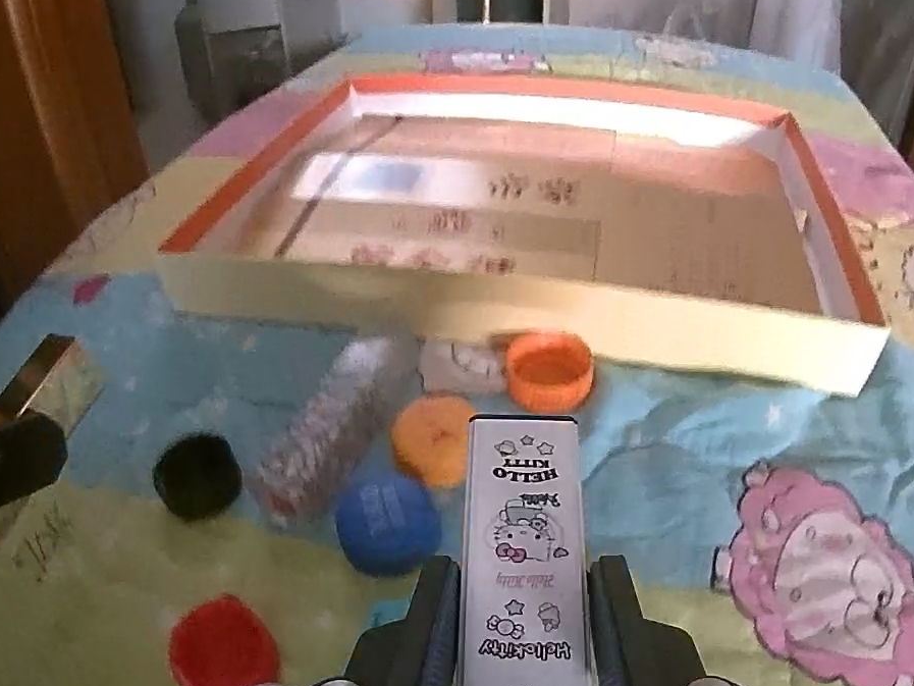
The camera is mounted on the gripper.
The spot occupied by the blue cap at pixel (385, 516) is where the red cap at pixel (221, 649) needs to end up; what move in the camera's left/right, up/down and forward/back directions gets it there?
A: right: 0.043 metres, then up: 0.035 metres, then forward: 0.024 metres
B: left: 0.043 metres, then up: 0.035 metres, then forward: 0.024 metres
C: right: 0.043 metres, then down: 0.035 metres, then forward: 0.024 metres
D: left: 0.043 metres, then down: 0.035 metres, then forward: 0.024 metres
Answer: A
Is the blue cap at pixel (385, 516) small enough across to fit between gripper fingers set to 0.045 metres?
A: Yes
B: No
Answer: A
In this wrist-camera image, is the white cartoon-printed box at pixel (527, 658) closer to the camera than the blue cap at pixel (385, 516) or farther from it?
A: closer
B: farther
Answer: A
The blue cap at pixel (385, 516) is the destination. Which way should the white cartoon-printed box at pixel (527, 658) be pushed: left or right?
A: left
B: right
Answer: A
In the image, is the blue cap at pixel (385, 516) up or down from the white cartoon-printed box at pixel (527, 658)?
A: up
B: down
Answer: A
